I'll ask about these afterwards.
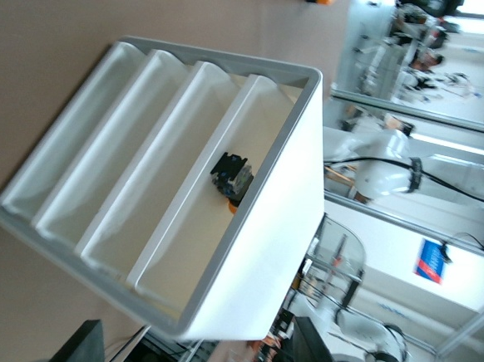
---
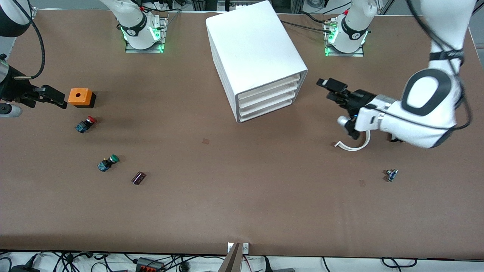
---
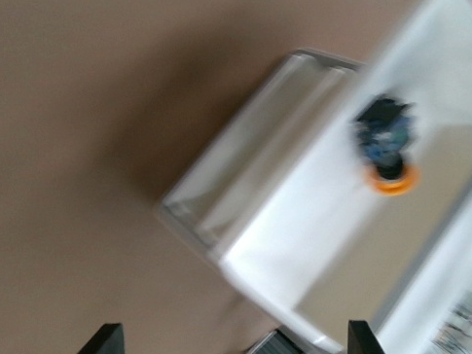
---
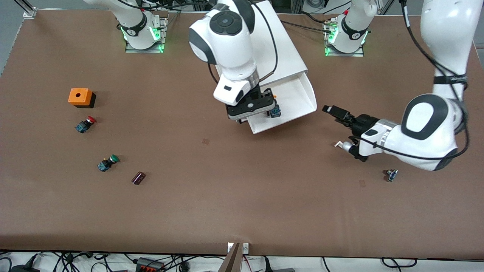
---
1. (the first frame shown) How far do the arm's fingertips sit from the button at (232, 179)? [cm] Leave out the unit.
18.9
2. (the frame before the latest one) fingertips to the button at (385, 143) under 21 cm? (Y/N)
N
